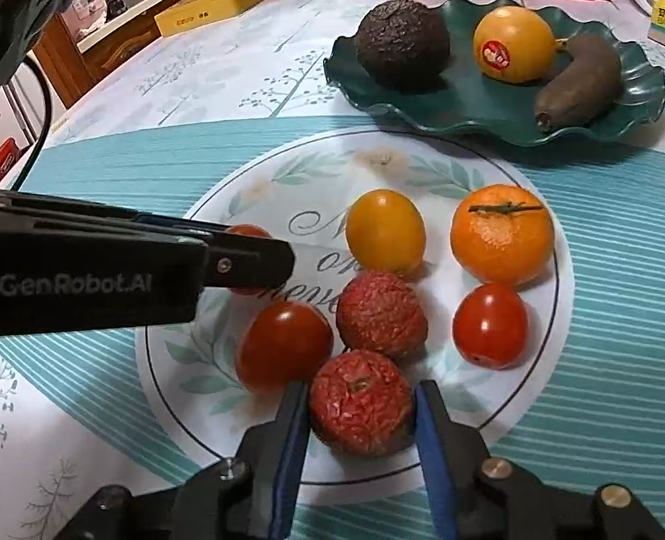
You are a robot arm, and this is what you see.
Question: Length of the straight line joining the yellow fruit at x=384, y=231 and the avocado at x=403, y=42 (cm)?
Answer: about 14.0 cm

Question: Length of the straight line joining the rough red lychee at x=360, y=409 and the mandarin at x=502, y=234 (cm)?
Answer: about 7.5 cm

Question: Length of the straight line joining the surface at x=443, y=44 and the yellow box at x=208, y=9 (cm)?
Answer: about 53.0 cm

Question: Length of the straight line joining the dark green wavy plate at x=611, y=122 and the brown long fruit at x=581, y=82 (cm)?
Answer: about 2.8 cm

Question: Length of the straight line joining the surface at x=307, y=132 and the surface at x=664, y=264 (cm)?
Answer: about 21.7 cm

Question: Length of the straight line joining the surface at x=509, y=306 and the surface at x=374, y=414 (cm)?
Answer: about 5.4 cm

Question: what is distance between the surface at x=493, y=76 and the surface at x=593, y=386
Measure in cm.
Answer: about 20.3 cm

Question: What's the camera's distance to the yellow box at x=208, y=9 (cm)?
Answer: about 55.4 cm

